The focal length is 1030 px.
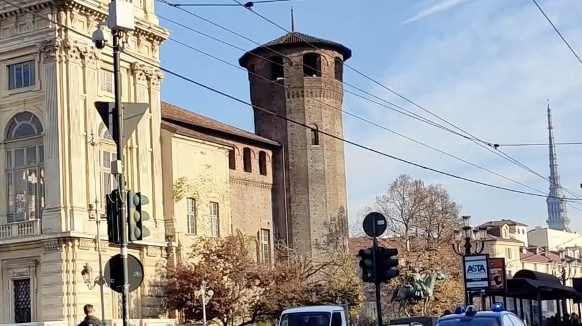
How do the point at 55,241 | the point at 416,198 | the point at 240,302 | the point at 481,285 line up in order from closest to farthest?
the point at 481,285 → the point at 55,241 → the point at 240,302 → the point at 416,198

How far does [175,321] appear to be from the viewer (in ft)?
157

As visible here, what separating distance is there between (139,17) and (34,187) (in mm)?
9945

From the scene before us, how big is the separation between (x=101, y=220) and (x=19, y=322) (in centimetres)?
572

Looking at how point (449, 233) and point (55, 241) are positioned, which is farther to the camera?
point (449, 233)

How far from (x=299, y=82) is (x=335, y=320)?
130 feet

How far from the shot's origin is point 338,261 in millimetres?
59365

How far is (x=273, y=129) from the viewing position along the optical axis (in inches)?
2713

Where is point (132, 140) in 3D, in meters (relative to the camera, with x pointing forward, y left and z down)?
(48.54, 7.45, -1.05)

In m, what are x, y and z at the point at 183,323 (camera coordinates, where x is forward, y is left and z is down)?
(49.68, 5.22, 7.77)

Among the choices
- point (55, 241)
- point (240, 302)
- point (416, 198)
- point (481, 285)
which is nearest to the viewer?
point (481, 285)

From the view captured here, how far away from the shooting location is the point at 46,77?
145ft

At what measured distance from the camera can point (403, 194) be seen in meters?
61.9

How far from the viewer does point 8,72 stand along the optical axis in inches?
1804

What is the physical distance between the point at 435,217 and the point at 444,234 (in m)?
1.13

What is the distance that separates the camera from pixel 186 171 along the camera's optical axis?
55.7m

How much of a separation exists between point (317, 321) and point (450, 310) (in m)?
27.9

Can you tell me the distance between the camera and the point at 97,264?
44512mm

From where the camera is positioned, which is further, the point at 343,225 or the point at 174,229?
the point at 343,225

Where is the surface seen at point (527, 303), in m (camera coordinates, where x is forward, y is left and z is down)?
(40.41, -9.05, 5.40)

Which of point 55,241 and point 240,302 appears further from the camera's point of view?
point 240,302

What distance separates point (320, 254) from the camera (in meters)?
63.6

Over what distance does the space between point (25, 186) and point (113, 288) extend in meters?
30.1
